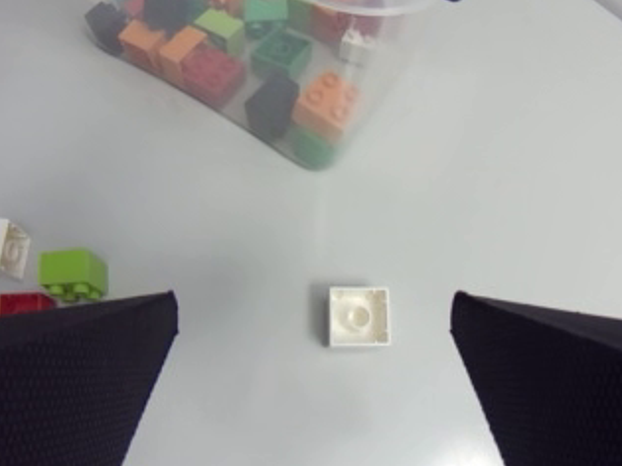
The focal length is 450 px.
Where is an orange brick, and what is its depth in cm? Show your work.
Pixel: (326, 101)
Edge pixels: (304, 91), (351, 118)
Size in the image = √((351 - 304)² + (118 - 91)²) = 54 px
True size ≈ 2.7 cm
Distance from the camera = focal length × true size / size in the image = 450 × 2.7 / 54 = 22.5 cm
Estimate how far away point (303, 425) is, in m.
0.22
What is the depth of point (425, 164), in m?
0.29
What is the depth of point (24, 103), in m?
0.30
